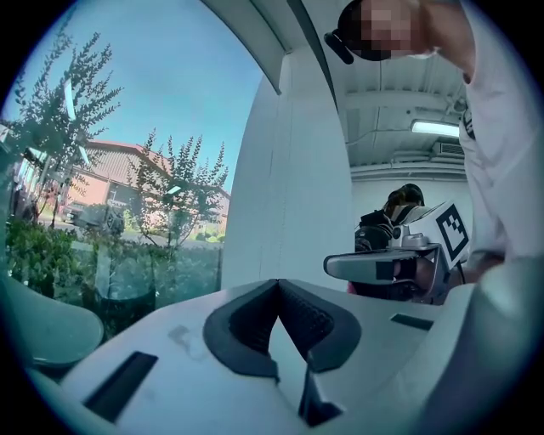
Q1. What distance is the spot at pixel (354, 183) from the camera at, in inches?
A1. 90.9

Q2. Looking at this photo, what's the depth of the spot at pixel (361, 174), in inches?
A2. 78.8

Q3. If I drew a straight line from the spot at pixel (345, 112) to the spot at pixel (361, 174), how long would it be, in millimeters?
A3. 1279

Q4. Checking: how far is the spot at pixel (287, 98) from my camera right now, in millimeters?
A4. 385

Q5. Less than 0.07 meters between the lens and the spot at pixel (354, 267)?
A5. No.

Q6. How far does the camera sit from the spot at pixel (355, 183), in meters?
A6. 2.300

